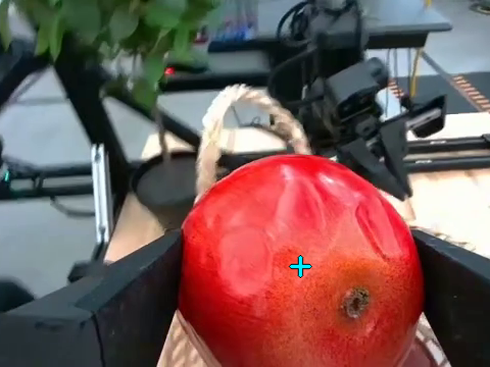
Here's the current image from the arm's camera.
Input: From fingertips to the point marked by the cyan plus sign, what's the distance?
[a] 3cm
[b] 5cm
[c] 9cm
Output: a
